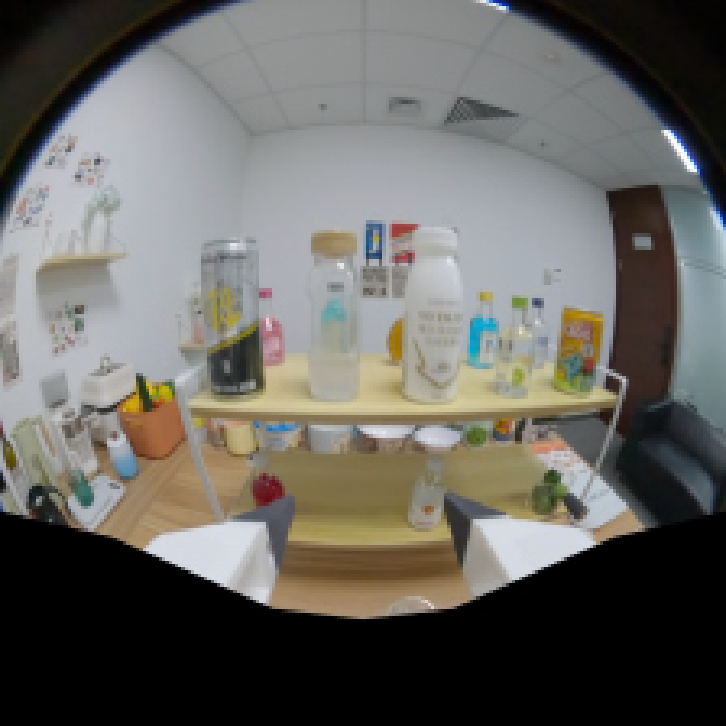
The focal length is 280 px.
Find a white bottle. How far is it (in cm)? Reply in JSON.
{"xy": [432, 316], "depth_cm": 22.0}
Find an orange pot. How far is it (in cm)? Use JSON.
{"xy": [153, 426], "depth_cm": 57.9}
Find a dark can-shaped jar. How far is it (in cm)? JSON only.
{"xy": [234, 319], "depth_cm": 22.0}
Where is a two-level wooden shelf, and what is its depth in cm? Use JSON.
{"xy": [380, 400], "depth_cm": 25.1}
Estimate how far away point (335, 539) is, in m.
0.279
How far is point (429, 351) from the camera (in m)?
0.228
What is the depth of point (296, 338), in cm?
209.0
